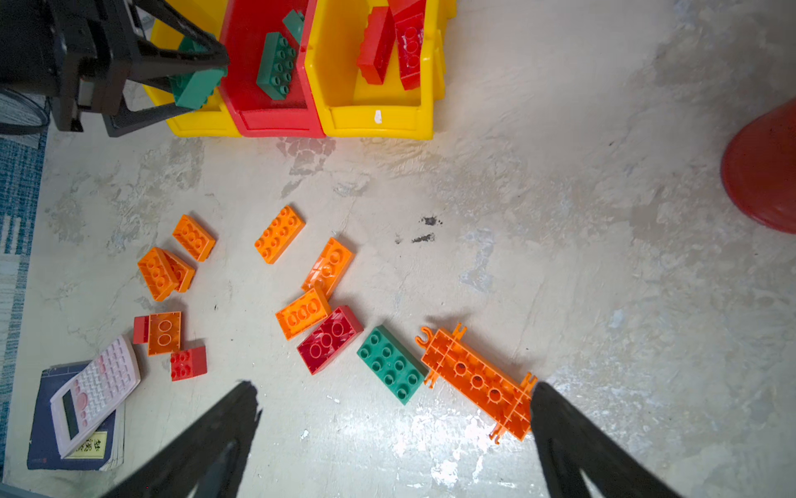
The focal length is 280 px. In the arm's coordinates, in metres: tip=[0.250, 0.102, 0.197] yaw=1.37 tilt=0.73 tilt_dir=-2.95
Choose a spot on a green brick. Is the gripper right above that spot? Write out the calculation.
Green brick: at (396, 367)
Spot straight below the gripper: (451, 344)
Offset right in the image ≈ -0.051 m
Offset up in the image ≈ -0.021 m
Image right, in the arm's axes = (cos(yaw), sin(yaw)) = (cos(1.37), sin(1.37)) = (0.199, 0.980)
Image up, in the arm's axes = (-sin(yaw), cos(yaw)) = (-0.980, 0.199)
Move = offset right × image right + offset up × image up = -0.051 × (0.199, 0.980) + (-0.021) × (-0.980, 0.199) = (0.010, -0.054) m
Goal = tip + move = (0.250, 0.102) + (0.010, -0.054) = (0.260, 0.048) m
Distance to move = √(0.010² + (-0.054)²) = 0.055 m
Lined up (within 0.02 m)? 0.055 ≥ 0.02, so no
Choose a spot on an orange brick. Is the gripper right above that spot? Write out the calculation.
Orange brick: at (286, 227)
Spot straight below the gripper: (451, 344)
Offset right in the image ≈ -0.187 m
Offset up in the image ≈ 0.117 m
Image right, in the arm's axes = (cos(yaw), sin(yaw)) = (cos(1.37), sin(1.37)) = (0.199, 0.980)
Image up, in the arm's axes = (-sin(yaw), cos(yaw)) = (-0.980, 0.199)
Move = offset right × image right + offset up × image up = -0.187 × (0.199, 0.980) + 0.117 × (-0.980, 0.199) = (-0.152, -0.160) m
Goal = tip + move = (0.250, 0.102) + (-0.152, -0.160) = (0.098, -0.058) m
Distance to move = √((-0.152)² + (-0.160)²) = 0.221 m
Lined up (within 0.02 m)? 0.221 ≥ 0.02, so no
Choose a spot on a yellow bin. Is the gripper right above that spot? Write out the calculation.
Yellow bin: at (360, 109)
Spot straight below the gripper: (451, 344)
Offset right in the image ≈ -0.074 m
Offset up in the image ≈ 0.208 m
Image right, in the arm's axes = (cos(yaw), sin(yaw)) = (cos(1.37), sin(1.37)) = (0.199, 0.980)
Image up, in the arm's axes = (-sin(yaw), cos(yaw)) = (-0.980, 0.199)
Move = offset right × image right + offset up × image up = -0.074 × (0.199, 0.980) + 0.208 × (-0.980, 0.199) = (-0.219, -0.031) m
Goal = tip + move = (0.250, 0.102) + (-0.219, -0.031) = (0.031, 0.071) m
Distance to move = √((-0.219)² + (-0.031)²) = 0.221 m
Lined up (within 0.02 m)? 0.221 ≥ 0.02, so no
